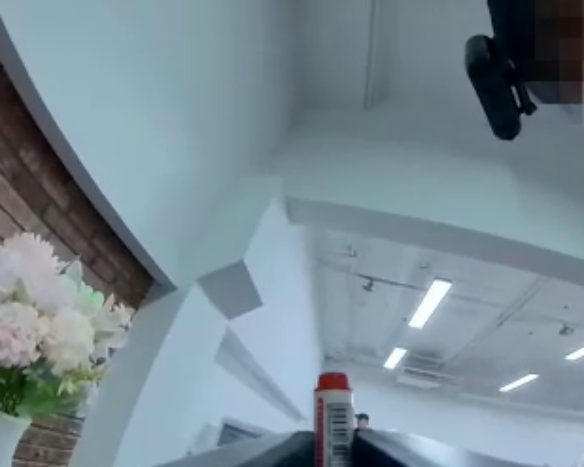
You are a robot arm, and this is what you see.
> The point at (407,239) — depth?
The camera is 147.9 centimeters from the point at (407,239).
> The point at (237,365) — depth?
The camera is 205.7 centimeters from the point at (237,365).
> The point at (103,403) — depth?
The camera is 82.1 centimeters from the point at (103,403).
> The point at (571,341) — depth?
The camera is 269.0 centimeters from the point at (571,341).
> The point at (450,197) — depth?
The camera is 142.3 centimeters from the point at (450,197).
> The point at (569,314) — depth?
The camera is 243.4 centimeters from the point at (569,314).
